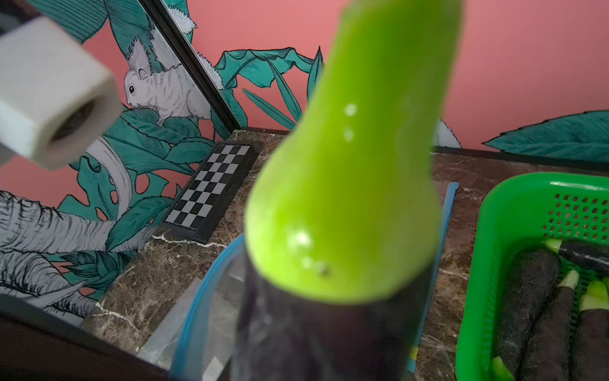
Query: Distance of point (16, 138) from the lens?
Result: 0.063 m
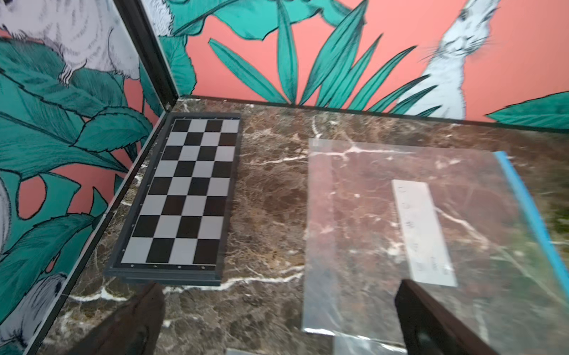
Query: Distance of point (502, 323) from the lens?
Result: 0.289 m
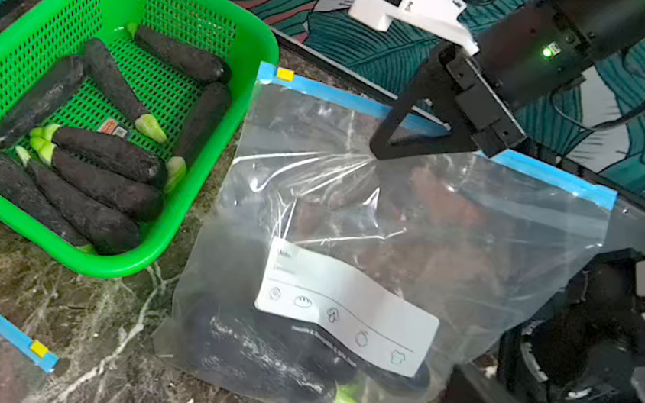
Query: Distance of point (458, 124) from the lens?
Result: 0.359 m
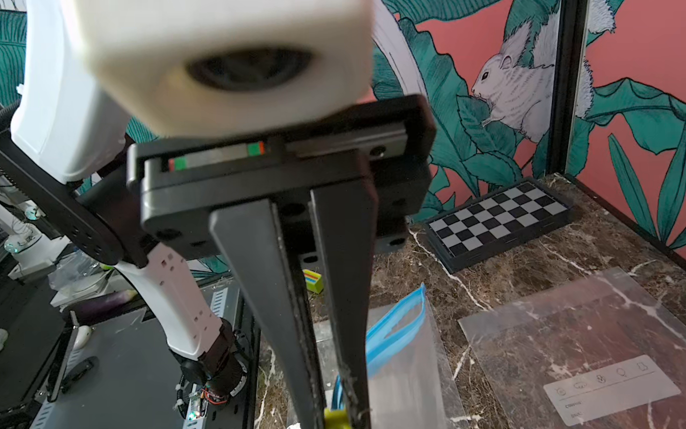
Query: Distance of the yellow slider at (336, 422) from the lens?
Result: 0.094 m
